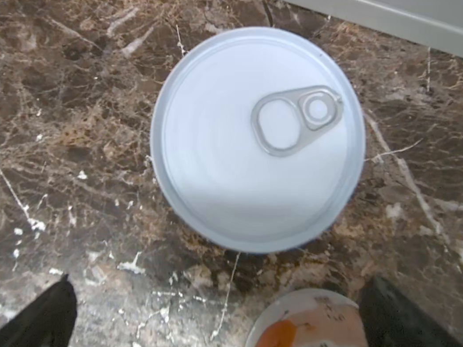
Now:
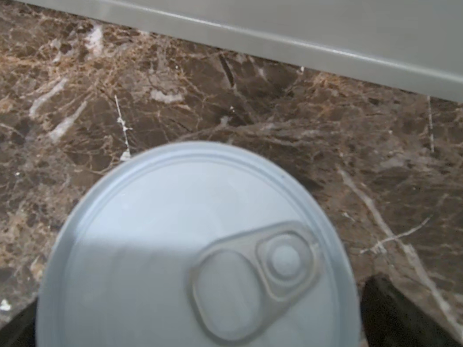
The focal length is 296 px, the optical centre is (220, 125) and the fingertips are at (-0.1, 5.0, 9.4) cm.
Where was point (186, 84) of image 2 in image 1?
[234, 21]
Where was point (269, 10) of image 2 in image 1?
out of view
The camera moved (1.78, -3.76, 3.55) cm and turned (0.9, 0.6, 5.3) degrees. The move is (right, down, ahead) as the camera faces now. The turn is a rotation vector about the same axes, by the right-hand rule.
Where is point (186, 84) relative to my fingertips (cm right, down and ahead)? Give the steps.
Match in image 1: (234, 21)
Lens distortion: small, but non-square pixels can throw off triangulation
Estimated depth ≈ 14.4 cm
Right of the camera = (x - centre x) * depth / focal length = (186 - 220) * 14.4 / 296 = -1.7 cm
Down from the camera = (y - centre y) * depth / focal length = (84 - 125) * 14.4 / 296 = -2.0 cm
Offset = (right, down, depth) - fingertips = (-1.7, -2.0, 14.4) - (-0.1, 5.0, 9.4) = (-1.6, -7.0, 5.0) cm
Between the fingers? no
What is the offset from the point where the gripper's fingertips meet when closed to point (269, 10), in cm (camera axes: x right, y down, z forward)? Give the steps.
Match in image 1: out of view, so can't triangulate
Estimated depth ≈ 10.9 cm
Right of the camera ≈ 1.8 cm
Down from the camera ≈ -4.0 cm
Offset = (right, down, depth) - fingertips = (1.8, -4.0, 10.9) - (-0.1, 5.0, 9.4) = (1.9, -9.0, 1.5) cm
Between the fingers? no
